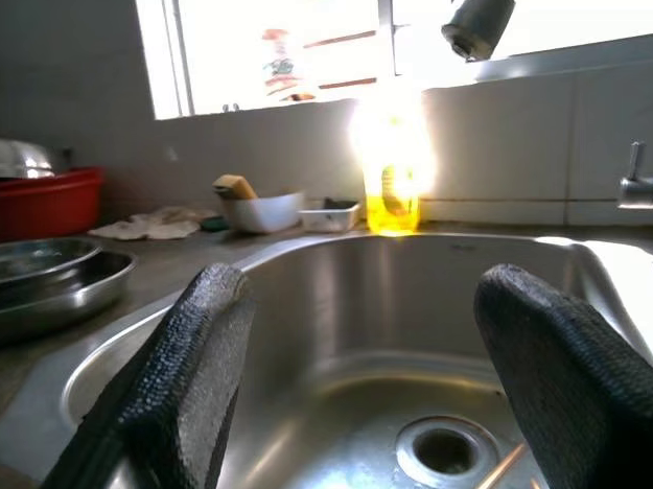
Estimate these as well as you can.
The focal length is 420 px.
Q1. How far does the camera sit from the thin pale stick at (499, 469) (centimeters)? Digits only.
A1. 42.8

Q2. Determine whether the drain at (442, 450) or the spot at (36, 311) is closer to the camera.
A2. spot at (36, 311)

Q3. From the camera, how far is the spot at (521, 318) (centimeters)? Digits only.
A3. 8.2

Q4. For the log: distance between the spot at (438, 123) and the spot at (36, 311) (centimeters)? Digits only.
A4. 49.2

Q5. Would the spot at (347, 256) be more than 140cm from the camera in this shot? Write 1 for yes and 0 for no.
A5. 0

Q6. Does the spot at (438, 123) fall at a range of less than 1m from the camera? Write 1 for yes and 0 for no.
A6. 1

